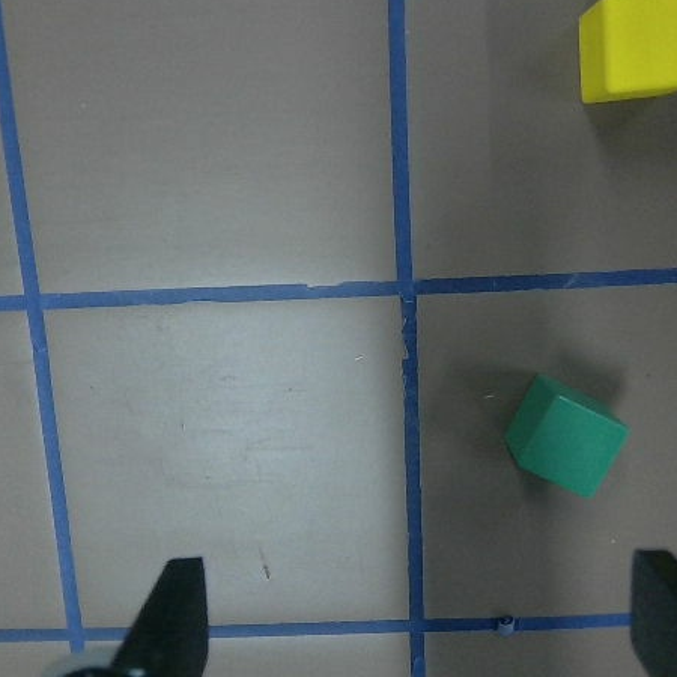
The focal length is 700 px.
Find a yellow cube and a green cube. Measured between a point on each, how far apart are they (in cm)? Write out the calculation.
Yellow cube: pixel (637, 36), depth ≈ 36.6 cm
Green cube: pixel (563, 437), depth ≈ 40.8 cm
Offset across the image ≈ 21.9 cm
Depth offset = 40.8 − 36.6 = 4.2 cm
Distance = √(offset across the image² + depth offset²) = √(21.9² + 4.2²) = 22.3 cm
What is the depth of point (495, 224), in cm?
43.4
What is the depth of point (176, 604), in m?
0.126
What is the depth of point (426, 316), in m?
0.446
